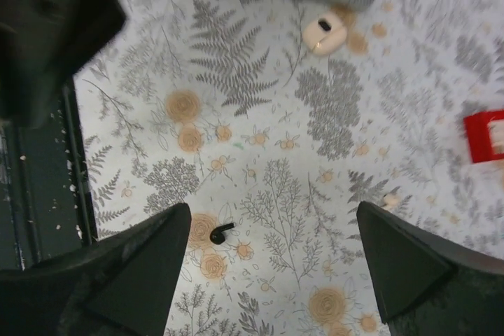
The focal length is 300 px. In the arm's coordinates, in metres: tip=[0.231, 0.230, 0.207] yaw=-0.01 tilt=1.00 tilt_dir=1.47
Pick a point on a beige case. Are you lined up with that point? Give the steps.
Beige case: at (323, 41)
Where the gripper would land if lowered vertically: (251, 208)
Offset right in the picture: about 0.084 m
Offset up in the picture: about 0.203 m
Picture right, in the arm's axes = (cos(yaw), sin(yaw)) = (cos(-0.01), sin(-0.01)) = (1.000, -0.010)
Picture up, in the arm's axes = (-sin(yaw), cos(yaw)) = (0.010, 1.000)
Move = offset right * picture right + offset up * picture up = 0.084 * (1.000, -0.010) + 0.203 * (0.010, 1.000) = (0.086, 0.202) m
Target = tip + move = (0.231, 0.230) + (0.086, 0.202) = (0.317, 0.432) m
Distance to move = sqrt(0.086^2 + 0.202^2) = 0.220 m
Lined up (within 0.02 m)? 0.220 >= 0.02, so no
